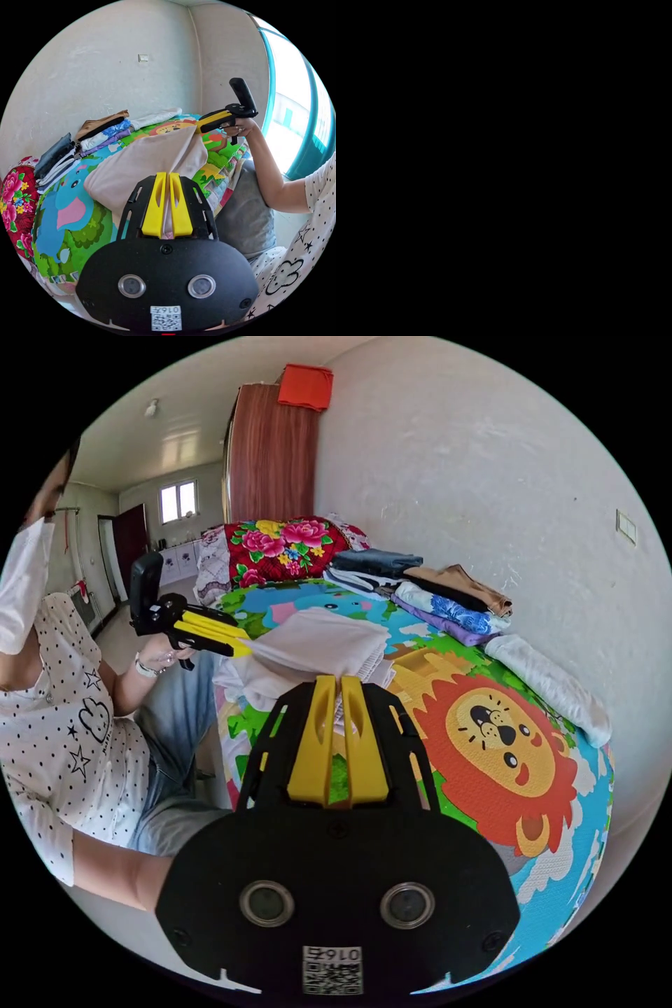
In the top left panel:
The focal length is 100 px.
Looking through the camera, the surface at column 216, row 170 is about 27.5 cm away.
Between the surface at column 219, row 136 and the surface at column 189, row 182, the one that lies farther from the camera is the surface at column 219, row 136.
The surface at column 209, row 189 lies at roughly 23.6 cm from the camera.
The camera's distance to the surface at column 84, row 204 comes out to 22.9 cm.
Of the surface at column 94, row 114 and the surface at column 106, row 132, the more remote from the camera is the surface at column 94, row 114.
